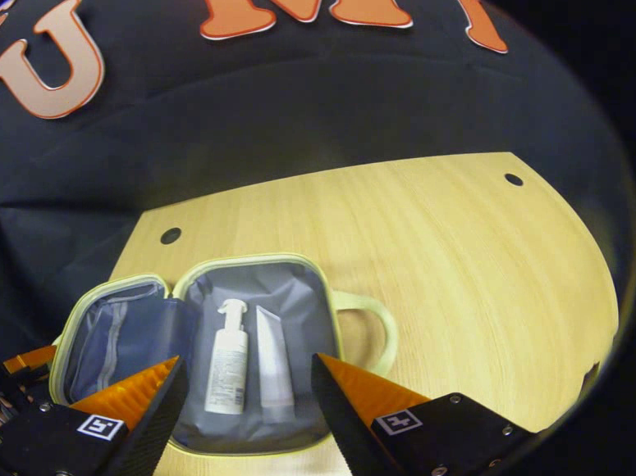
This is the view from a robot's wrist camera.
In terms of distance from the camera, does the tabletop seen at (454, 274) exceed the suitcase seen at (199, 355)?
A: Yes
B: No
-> A
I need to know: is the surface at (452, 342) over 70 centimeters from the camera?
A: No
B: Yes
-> A
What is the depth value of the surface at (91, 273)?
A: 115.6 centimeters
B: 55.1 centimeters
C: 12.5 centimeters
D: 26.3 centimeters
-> B
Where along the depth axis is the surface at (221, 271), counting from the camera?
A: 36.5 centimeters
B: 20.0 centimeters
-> A
